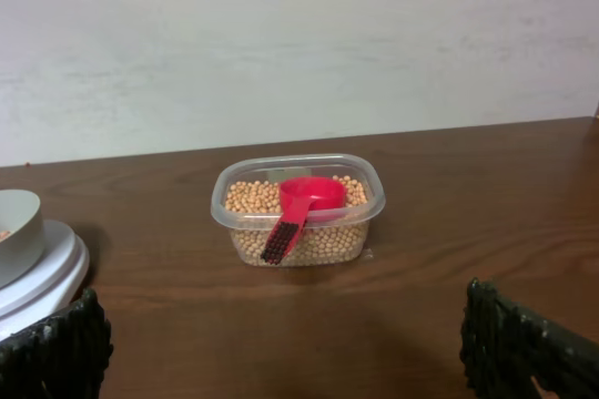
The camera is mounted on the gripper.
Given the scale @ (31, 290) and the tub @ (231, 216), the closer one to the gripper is the tub.
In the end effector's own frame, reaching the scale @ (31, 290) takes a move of 20.8 cm to the left, 12.5 cm down and 16.7 cm forward.
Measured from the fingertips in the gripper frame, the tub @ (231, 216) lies 4.1 cm to the left, 7.1 cm down and 20.1 cm forward.
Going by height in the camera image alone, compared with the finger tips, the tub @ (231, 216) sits higher.
